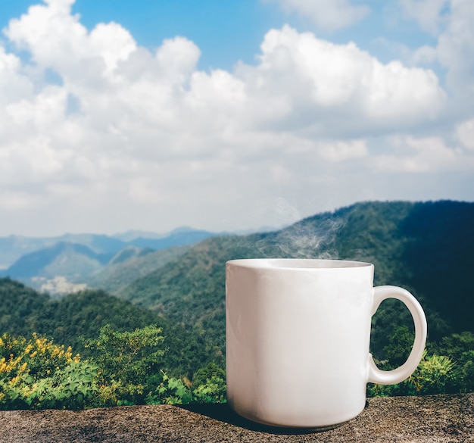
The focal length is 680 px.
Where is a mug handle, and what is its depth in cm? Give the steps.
Pixel: (417, 342)
Opposite edges: (395, 383), (404, 289)
Size in the image = √((404 − 395)² + (383 − 289)²) = 94 px
Actual size ≈ 5.3 cm
Depth = focal length × actual size ÷ size in the image = 680 × 5.3 ÷ 94 = 38.3 cm
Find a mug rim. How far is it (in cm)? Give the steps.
Pixel: (297, 263)
Opposite edges: (226, 263), (372, 265)
Size in the image = √((372 − 226)² + (265 − 263)²) = 146 px
Actual size ≈ 9.0 cm
Depth = focal length × actual size ÷ size in the image = 680 × 9.0 ÷ 146 = 41.9 cm
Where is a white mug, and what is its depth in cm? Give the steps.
Pixel: (306, 340)
Opposite edges: (227, 354), (425, 319)
Size in the image = √((425 − 227)² + (354 − 319)²) = 201 px
Actual size ≈ 10.6 cm
Depth = focal length × actual size ÷ size in the image = 680 × 10.6 ÷ 201 = 35.9 cm
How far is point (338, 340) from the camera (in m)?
0.35
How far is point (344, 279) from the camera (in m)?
0.35
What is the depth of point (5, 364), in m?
0.47
